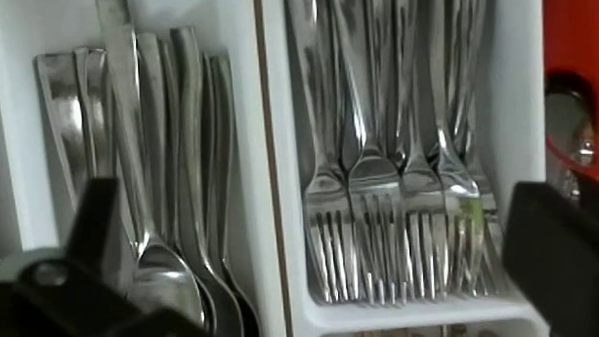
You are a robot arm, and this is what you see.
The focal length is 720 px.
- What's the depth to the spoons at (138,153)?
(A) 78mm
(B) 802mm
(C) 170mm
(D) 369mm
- D
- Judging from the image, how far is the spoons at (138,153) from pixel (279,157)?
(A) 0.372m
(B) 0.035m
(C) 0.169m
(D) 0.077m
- D
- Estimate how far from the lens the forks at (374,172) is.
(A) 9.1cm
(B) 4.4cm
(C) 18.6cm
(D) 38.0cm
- D
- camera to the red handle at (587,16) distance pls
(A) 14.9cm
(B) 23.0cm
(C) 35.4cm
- C
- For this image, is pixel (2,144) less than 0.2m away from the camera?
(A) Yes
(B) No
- B
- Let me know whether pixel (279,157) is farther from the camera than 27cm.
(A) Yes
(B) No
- A
